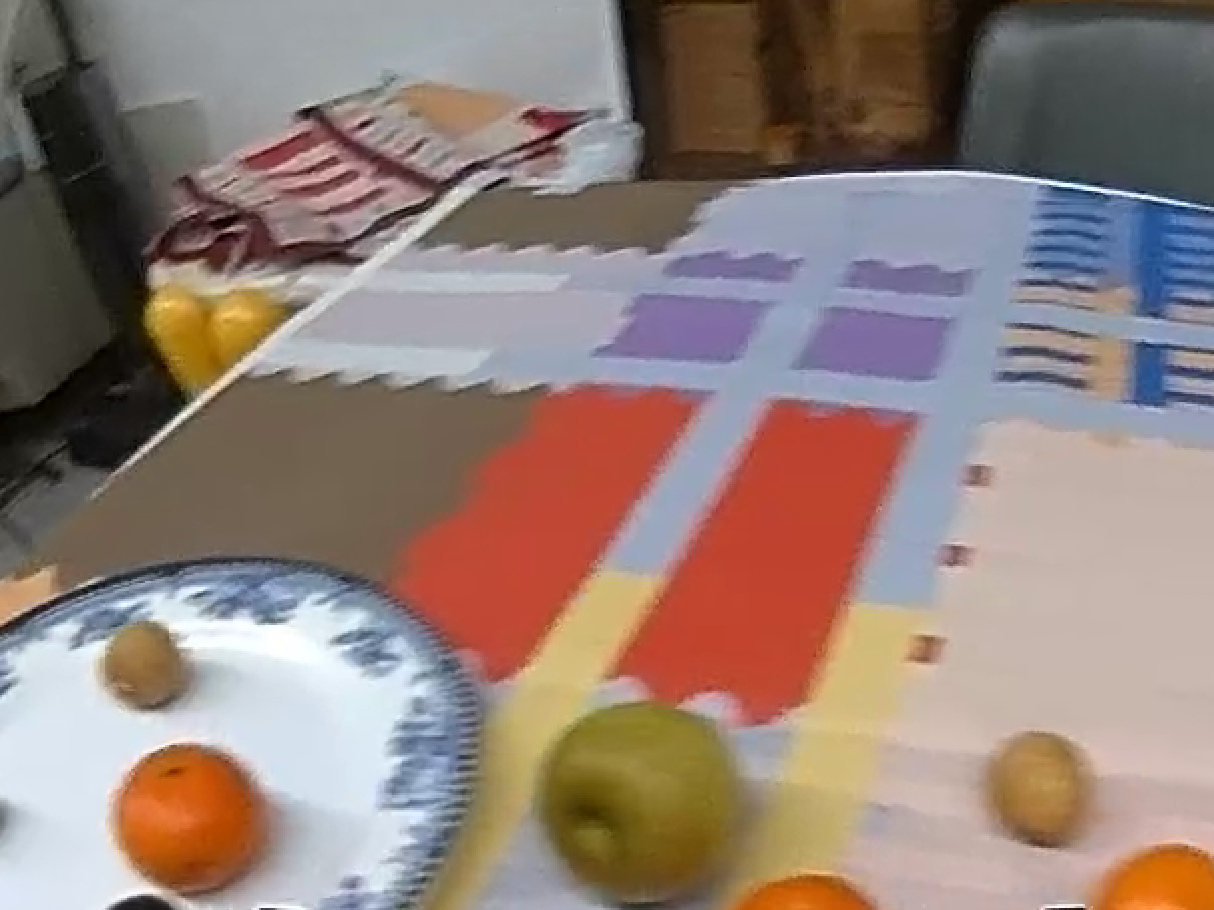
Shifting the blue-patterned white plate at [354, 720] onto where the green apple at [646, 784] is means going, along the camera's axes, 8.7 centimeters to the right, 0.6 centimeters down and 7.7 centimeters back.
Which way the green apple at [646, 784] moves to reach the small brown fruit at [1036, 774], left or right in the image: right.
